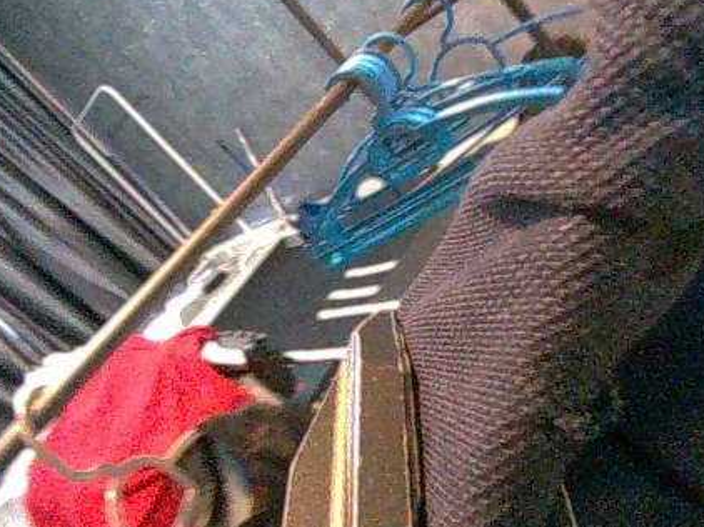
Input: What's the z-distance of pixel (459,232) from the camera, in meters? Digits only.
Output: 0.079
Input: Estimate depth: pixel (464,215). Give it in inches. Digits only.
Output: 3.0
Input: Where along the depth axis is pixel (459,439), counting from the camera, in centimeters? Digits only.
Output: 6.7
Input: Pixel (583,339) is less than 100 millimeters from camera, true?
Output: Yes.
